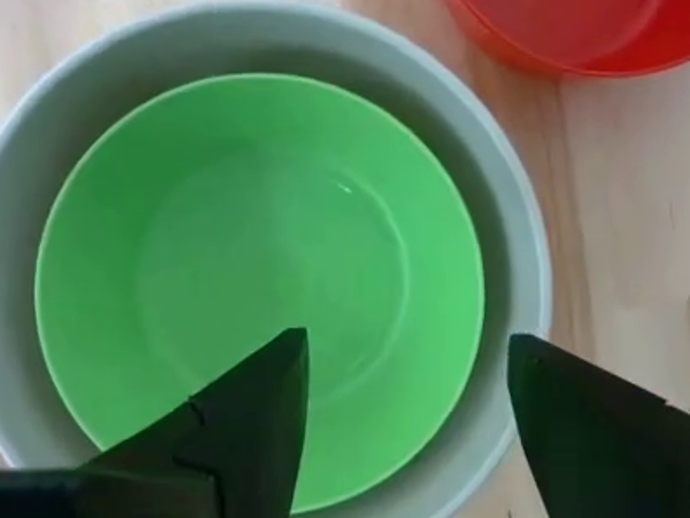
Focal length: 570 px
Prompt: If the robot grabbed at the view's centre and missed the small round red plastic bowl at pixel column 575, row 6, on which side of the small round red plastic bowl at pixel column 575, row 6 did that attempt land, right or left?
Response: left

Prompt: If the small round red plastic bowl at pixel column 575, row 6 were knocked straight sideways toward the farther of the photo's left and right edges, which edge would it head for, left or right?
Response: left

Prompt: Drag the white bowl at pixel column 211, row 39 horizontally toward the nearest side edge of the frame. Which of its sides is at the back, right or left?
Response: right

